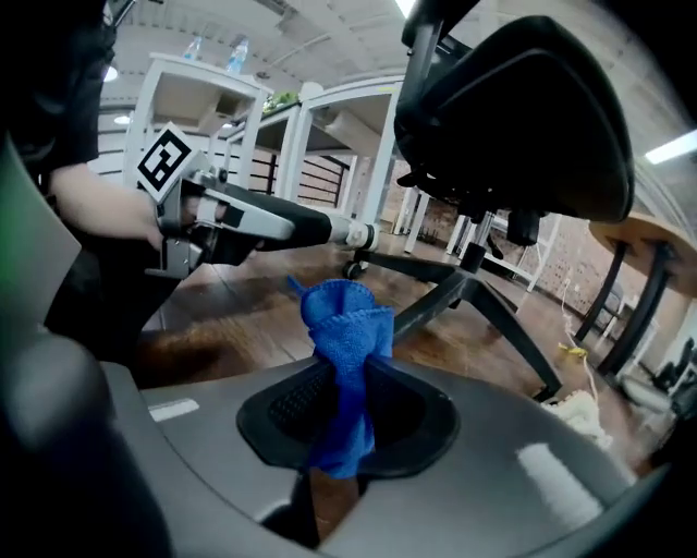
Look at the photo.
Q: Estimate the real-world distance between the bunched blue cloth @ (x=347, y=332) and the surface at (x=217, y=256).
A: around 20.0 cm
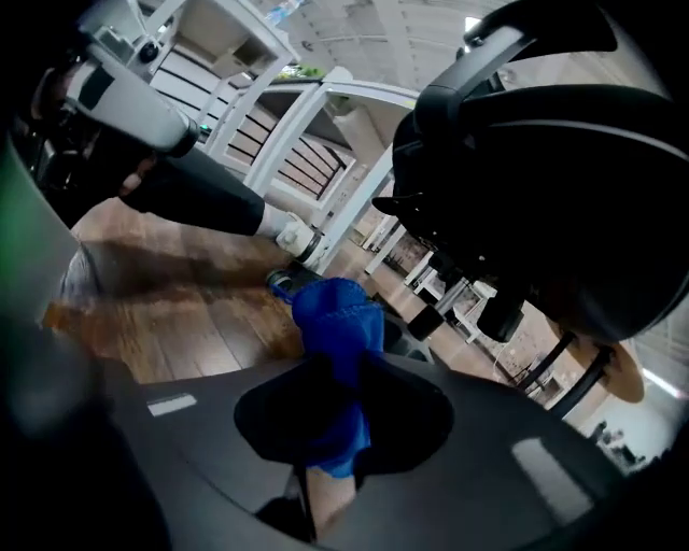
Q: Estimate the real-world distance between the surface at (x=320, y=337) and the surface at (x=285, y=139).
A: around 82.1 cm
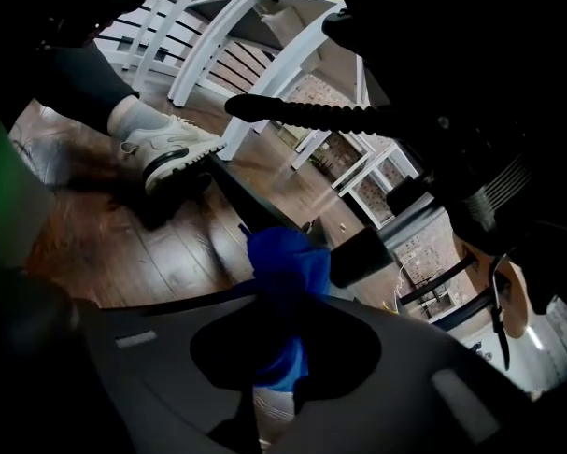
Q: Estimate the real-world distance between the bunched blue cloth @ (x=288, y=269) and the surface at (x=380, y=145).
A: around 271.3 cm
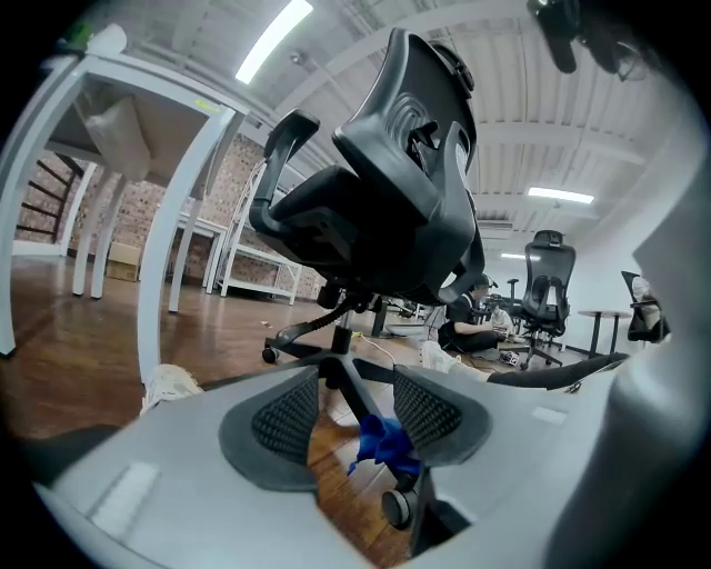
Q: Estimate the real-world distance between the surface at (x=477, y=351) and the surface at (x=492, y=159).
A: around 307.9 cm
